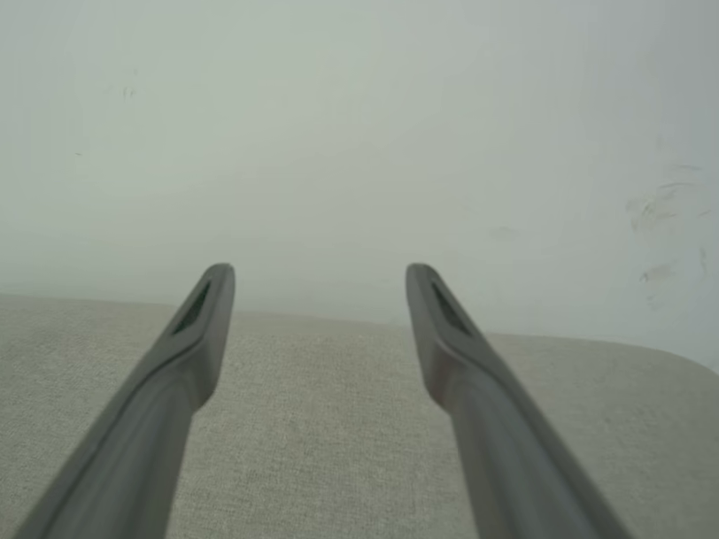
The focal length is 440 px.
What is the Euclidean distance between the point at (200, 320) and the point at (388, 13)? Report lengths in metres. Answer: 0.559 m
Give the depth of the point at (200, 320) relative to the camera. Report lengths in metres. Answer: 0.086 m
Which is the closer of the two, the point at (19, 316) or the point at (597, 328)? Answer: The point at (19, 316)
distance from camera to the point at (388, 13)? Report lengths in metres. Answer: 0.532 m
Identify the one closer to the camera: the point at (150, 53) or the point at (272, 450). Answer: The point at (272, 450)
Tell me the distance from the camera to the point at (561, 418). Report lengths in metres. Answer: 0.369 m
